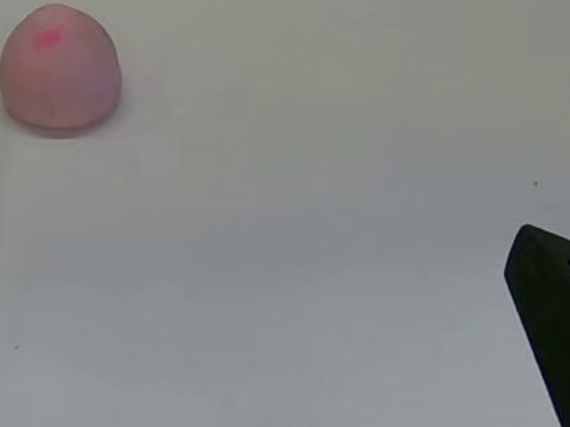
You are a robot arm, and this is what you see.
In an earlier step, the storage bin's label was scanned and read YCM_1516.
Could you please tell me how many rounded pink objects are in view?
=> There is one rounded pink object in view.
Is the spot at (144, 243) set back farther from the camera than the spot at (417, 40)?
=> Nope
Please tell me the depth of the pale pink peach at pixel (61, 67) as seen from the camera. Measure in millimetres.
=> Roughly 376 millimetres
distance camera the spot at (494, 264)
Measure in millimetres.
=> Roughly 365 millimetres
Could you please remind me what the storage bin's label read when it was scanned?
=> The storage bin's label read YCM_1516.
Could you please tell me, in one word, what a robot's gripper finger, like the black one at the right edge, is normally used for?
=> Grasping
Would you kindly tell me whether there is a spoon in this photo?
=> No, there is no spoon.
